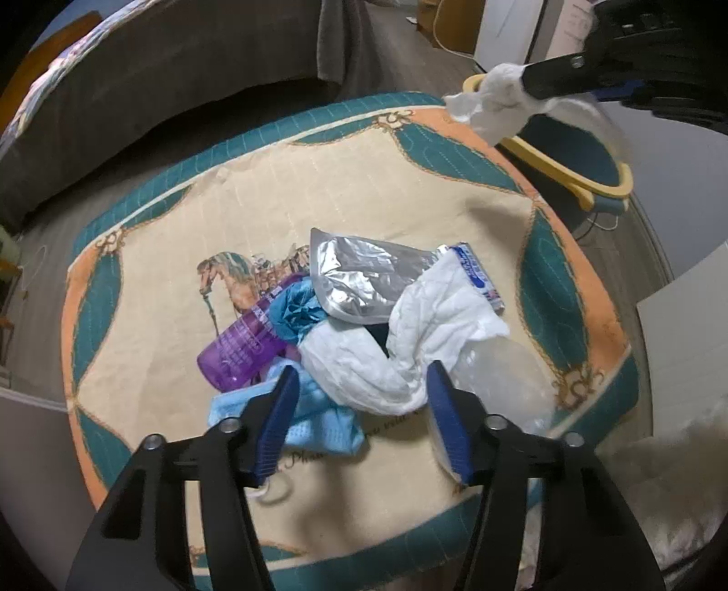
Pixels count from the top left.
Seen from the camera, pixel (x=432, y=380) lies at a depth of 10.7 centimetres.
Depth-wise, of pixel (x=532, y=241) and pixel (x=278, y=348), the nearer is pixel (x=278, y=348).
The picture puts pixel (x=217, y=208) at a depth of 21.3 centimetres.
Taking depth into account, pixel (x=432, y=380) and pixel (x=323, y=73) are 59.2 centimetres apart.
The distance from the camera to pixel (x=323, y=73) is 42.3 centimetres.
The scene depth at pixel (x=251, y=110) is 64.0 centimetres.
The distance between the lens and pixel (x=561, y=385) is 15.0 centimetres.
